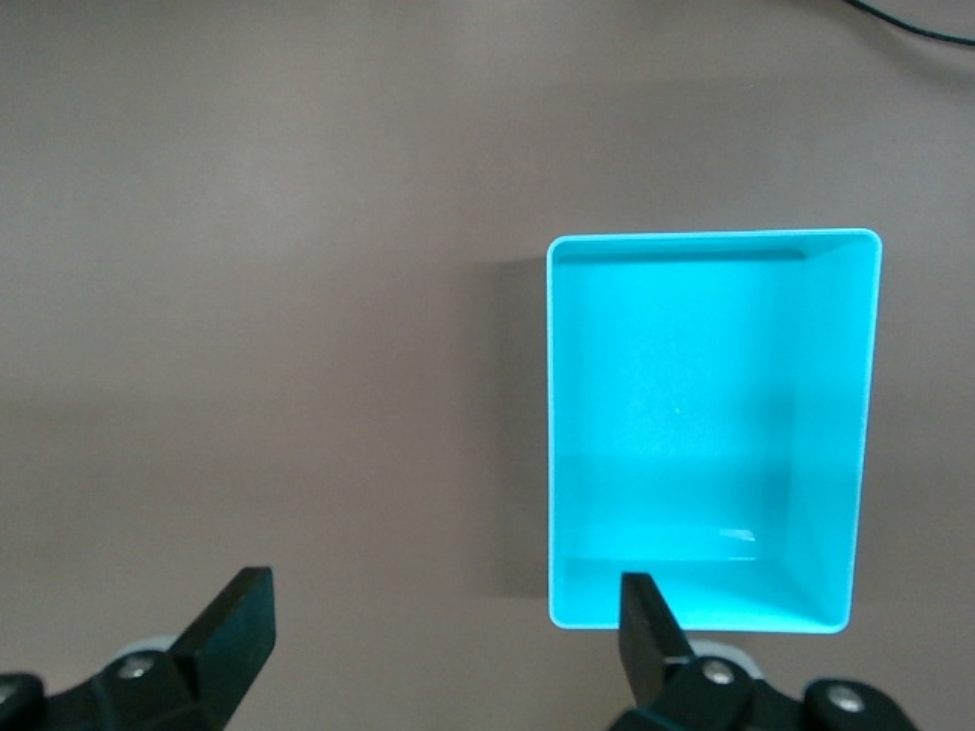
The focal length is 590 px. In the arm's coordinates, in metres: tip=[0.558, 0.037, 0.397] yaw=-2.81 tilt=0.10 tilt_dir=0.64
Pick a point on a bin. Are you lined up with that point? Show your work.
Bin: at (709, 433)
Where the gripper would land: (514, 369)
Offset right in the image: about 0.184 m
Offset up in the image: about -0.061 m
Image right, in the arm's axes = (cos(yaw), sin(yaw)) = (cos(-2.81), sin(-2.81)) = (-0.946, -0.326)
Image up, in the arm's axes = (-sin(yaw), cos(yaw)) = (0.326, -0.946)
Move = offset right * image right + offset up * image up = 0.184 * (-0.946, -0.326) + (-0.061) * (0.326, -0.946) = (-0.194, -0.002) m
Target = tip + move = (0.558, 0.037) + (-0.194, -0.002) = (0.364, 0.035) m
Length of the move = sqrt((-0.194)^2 + (-0.002)^2) = 0.194 m
Lined up (within 0.02 m)? 0.194 >= 0.02, so no
